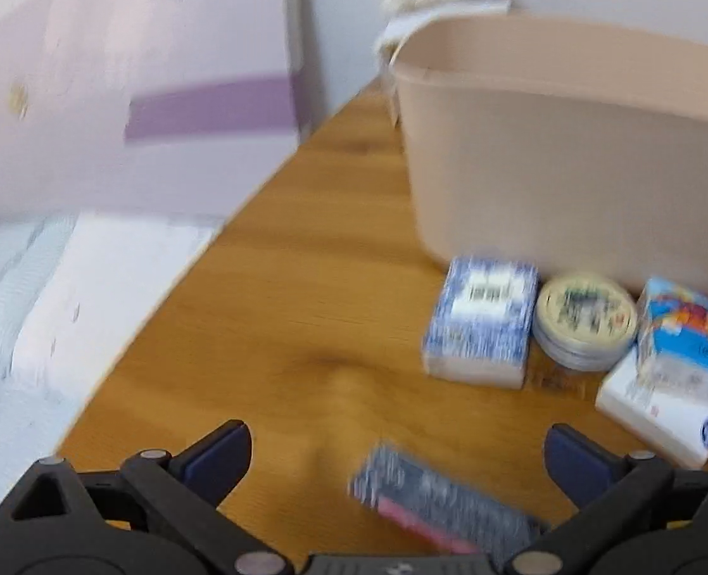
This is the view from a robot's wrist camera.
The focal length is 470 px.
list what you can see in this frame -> A wooden table with a beige plastic bin, a blue and white patterned box, a round tin, a colorful blue box, a white box, a dark grey and pink item, a lilac panel, pale fabric at the left and the black gripper jaws.
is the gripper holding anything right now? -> No, the jaws are open and empty.
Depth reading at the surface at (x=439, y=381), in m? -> Approximately 0.217 metres.
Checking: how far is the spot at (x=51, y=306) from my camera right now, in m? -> Approximately 0.828 metres.
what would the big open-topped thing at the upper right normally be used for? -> It's normally used for storing or carrying loose items.
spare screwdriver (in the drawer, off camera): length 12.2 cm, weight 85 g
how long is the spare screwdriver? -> The spare screwdriver is 12.2 cm long.
